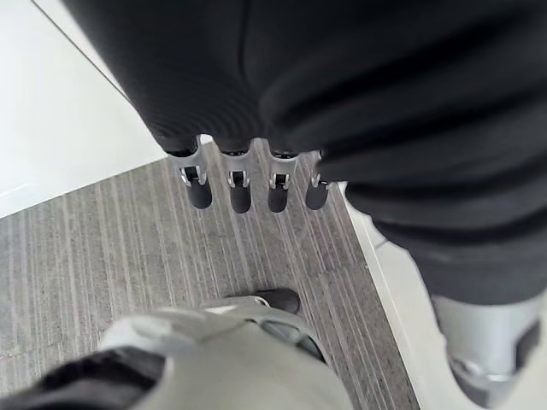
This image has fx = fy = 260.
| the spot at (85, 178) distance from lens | 27.6 in |
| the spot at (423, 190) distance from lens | 2.6 in |
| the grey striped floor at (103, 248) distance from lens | 26.5 in |
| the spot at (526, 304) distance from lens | 3.1 in |
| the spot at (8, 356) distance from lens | 25.6 in |
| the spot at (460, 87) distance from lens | 1.9 in |
